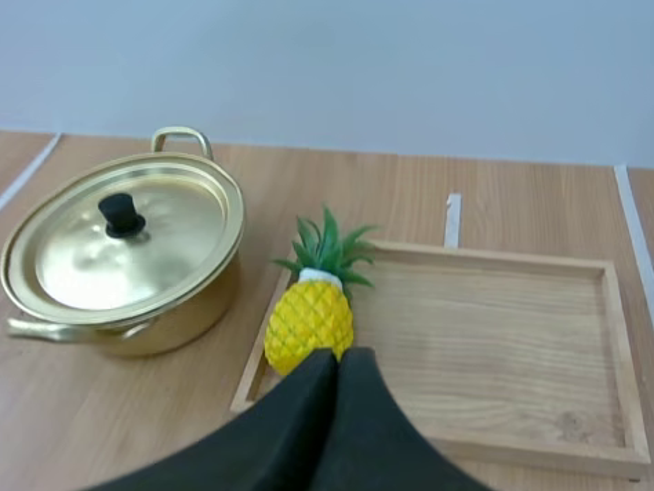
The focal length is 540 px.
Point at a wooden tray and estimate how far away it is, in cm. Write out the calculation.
Position in the image: (502, 351)
Opposite edges: (494, 460), (512, 254)
Apparent size = √((512 − 494)² + (460 − 254)²) = 207 px
Physical size ≈ 13.1 cm
Distance from the camera = focal length × physical size / apparent size = 540 × 13.1 / 207 = 34.2 cm
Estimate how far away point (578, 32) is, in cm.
46.0
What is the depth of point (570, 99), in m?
0.503
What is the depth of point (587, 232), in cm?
40.2
